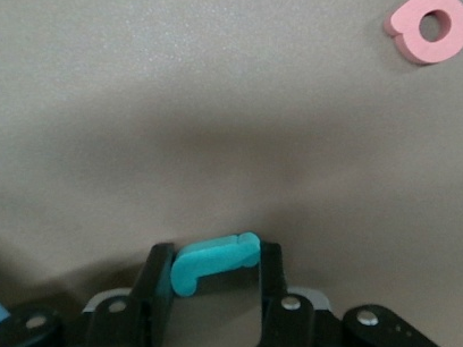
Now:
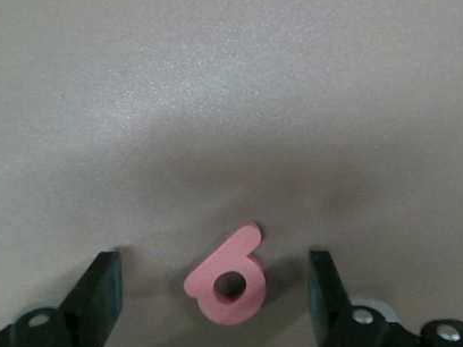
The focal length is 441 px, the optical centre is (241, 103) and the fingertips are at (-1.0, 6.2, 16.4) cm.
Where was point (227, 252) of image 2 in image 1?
out of view
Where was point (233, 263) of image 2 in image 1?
[440, 2]
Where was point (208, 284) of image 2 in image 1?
[414, 20]
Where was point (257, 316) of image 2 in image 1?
[460, 56]
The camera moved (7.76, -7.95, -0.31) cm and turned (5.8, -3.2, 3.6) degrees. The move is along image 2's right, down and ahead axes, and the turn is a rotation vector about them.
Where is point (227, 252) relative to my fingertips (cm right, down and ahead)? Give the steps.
In image 1: out of view, so can't triangulate
Estimated depth ≈ 15.2 cm
Right of the camera = (x − centre x) × depth ÷ focal length = (227 − 241) × 15.2 ÷ 441 = -0.5 cm
Down from the camera = (y − centre y) × depth ÷ focal length = (252 − 103) × 15.2 ÷ 441 = 5.1 cm
Offset = (right, down, depth) − fingertips = (-0.5, 5.1, 15.2) − (-1.0, 6.2, 16.4) = (0.5, -1.1, -1.2) cm
Would the fingertips close on that exact spot? maybe
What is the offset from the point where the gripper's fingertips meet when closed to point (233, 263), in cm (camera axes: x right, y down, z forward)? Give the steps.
In image 1: (440, 2)
Lens distortion: small
With the camera's turn undone = (440, 2) rotated by (-5.8, 3.2, -3.6) degrees = (461, 33)
Parallax in y = 33 − 263 = -230 px
Pixels from centre = 33 − 103 = -70 px
Depth = (focal length × move down − pixels from centre × move ahead) ÷ parallax = (441 × (-7.95) − (-70) × (-0.31)) ÷ (-230) = (-3505.95 − 21.7) ÷ (-230) = -3527.65 ÷ (-230) = 15.3 cm
Right of the camera = (x − centre x) × depth ÷ focal length = (233 − 241) × 15.3 ÷ 441 = -0.3 cm
Down from the camera = (y − centre y) × depth ÷ focal length = (263 − 103) × 15.3 ÷ 441 = 5.6 cm
Offset = (right, down, depth) − fingertips = (-0.3, 5.6, 15.3) − (-1.0, 6.2, 16.4) = (0.7, -0.6, -1.1) cm
Would the fingertips close on that exact spot? yes
